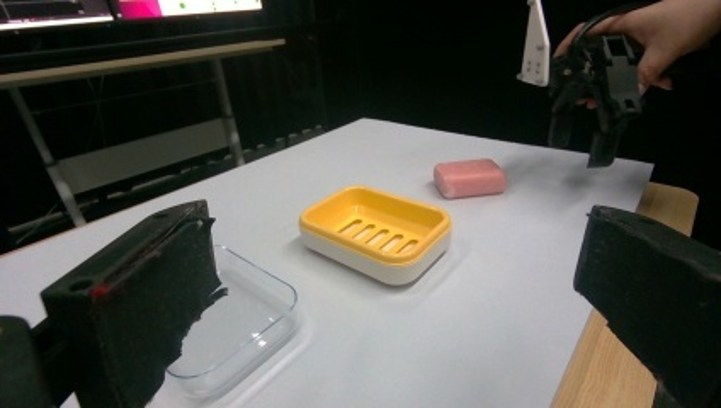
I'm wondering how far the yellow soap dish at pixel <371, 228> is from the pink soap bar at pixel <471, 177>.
5.5 inches.

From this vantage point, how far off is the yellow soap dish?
15.0 inches.

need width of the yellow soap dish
5.4 inches.

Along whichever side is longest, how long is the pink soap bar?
3.1 inches.

